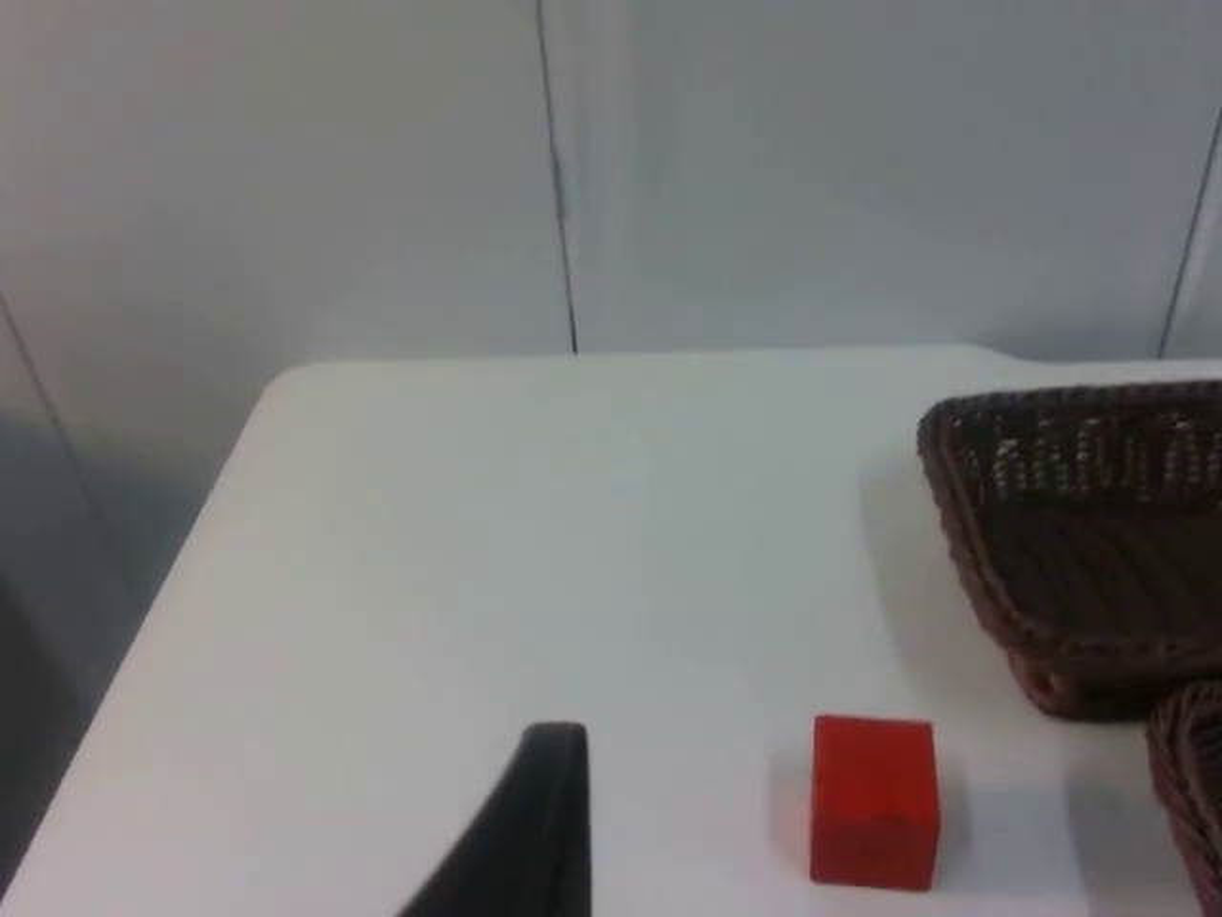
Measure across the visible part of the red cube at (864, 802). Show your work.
Real span ≈ 4.9 cm
Edges: (810, 800), (940, 806)
Span in the image = √((940 − 810)² + (806 − 800)²) = 130 px
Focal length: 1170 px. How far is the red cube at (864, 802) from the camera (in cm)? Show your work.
Depth = focal length × real span ÷ span in the image = 1170 × 4.9 ÷ 130 = 44.1 cm
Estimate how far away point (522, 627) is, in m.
0.613
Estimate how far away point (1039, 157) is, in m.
0.712
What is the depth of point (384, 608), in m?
0.629
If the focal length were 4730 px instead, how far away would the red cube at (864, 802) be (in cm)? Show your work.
Depth = focal length × real span ÷ span in the image = 4730 × 4.9 ÷ 130 = 178.3 cm
